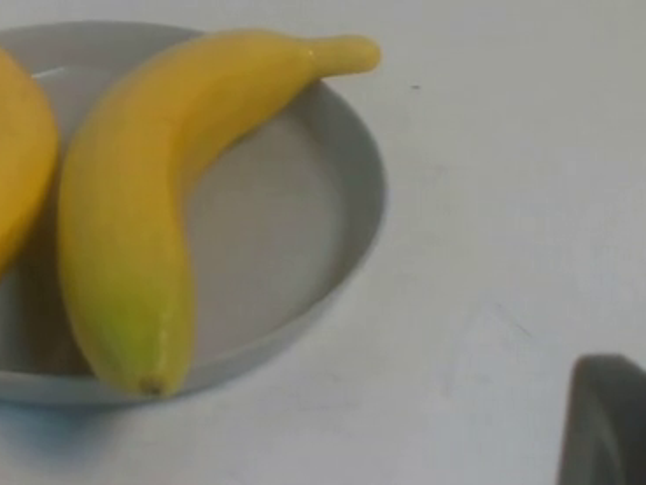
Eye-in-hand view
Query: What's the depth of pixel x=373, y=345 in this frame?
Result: 31.1 cm
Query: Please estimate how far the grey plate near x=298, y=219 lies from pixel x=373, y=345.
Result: 5.7 cm
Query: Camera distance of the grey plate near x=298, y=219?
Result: 34.7 cm
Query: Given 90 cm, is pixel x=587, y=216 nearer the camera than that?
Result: yes
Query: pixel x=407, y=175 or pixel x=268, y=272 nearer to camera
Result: pixel x=268, y=272
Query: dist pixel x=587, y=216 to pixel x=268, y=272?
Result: 11.5 cm
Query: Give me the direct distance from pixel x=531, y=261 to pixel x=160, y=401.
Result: 13.1 cm
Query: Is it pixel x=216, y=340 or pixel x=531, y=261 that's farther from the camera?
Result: pixel x=531, y=261
